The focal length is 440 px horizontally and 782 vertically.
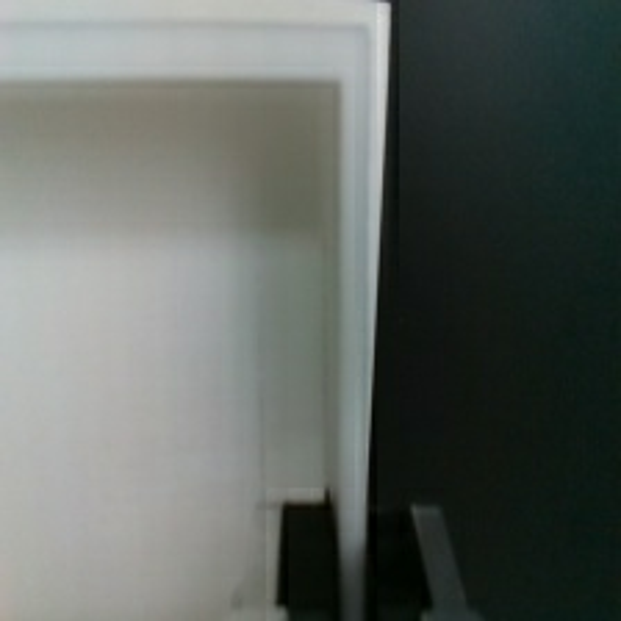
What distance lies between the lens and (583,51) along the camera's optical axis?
0.19 m

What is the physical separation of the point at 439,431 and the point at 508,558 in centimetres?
5.2

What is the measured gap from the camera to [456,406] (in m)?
0.20

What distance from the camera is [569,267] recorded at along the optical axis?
197 mm

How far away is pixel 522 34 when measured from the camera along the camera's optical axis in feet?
0.61

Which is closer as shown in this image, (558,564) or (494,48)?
(494,48)

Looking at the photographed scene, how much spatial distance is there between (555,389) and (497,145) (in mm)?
70

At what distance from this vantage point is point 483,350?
19.7 cm

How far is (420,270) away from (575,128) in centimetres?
7.6

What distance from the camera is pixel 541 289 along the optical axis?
0.20m

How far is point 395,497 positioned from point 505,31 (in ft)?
0.40

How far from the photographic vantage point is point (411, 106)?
0.600 feet

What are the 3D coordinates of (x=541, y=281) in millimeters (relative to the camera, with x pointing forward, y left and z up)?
(197, -102, 6)

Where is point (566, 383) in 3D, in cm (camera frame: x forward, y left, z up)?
(20.3, -11.6, -2.0)

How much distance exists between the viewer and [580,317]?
0.658 ft

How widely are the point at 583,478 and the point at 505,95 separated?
4.32 inches

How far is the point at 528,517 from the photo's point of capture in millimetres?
208

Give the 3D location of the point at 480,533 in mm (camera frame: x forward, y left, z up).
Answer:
(207, -78, -60)

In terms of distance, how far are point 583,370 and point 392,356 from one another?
0.09m

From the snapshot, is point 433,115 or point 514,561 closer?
point 433,115

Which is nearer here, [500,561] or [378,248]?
[378,248]
